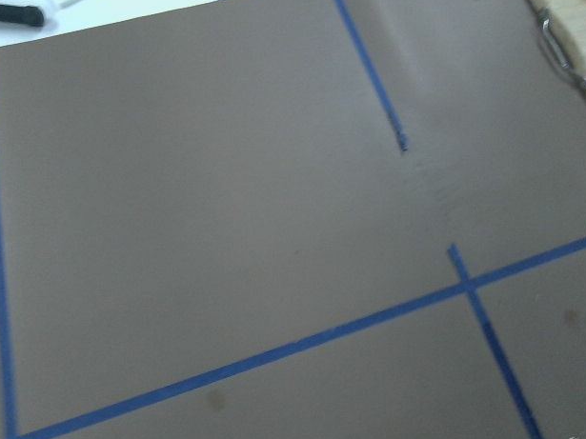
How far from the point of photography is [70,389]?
36.6 cm

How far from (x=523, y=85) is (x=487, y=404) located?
1.149 ft

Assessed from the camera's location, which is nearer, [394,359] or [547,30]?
[394,359]

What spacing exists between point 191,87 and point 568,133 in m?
0.41

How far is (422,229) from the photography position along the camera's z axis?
433mm

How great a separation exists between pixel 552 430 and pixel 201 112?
442 millimetres

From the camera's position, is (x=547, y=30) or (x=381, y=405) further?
(x=547, y=30)

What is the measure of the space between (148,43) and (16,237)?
0.820ft

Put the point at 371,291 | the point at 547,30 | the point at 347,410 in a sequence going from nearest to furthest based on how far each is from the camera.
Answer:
the point at 347,410, the point at 371,291, the point at 547,30

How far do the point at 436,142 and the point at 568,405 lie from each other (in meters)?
0.27

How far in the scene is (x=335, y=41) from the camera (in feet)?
1.68

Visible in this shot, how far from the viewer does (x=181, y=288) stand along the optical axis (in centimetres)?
40.1

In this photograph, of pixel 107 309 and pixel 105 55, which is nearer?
pixel 107 309

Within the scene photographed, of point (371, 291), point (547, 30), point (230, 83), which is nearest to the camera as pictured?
point (371, 291)

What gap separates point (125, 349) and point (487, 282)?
33.3 cm

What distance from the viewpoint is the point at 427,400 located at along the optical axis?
376mm

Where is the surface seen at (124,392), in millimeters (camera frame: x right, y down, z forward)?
(-140, 144, 367)

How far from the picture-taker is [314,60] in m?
0.50

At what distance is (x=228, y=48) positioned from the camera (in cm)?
50.1

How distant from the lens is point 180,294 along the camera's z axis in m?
0.40

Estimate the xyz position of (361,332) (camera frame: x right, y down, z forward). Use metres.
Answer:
(0.061, 0.101, 0.394)

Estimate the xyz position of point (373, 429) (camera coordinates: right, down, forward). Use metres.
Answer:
(0.067, 0.175, 0.366)

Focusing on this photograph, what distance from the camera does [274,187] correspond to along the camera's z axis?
44.2 cm
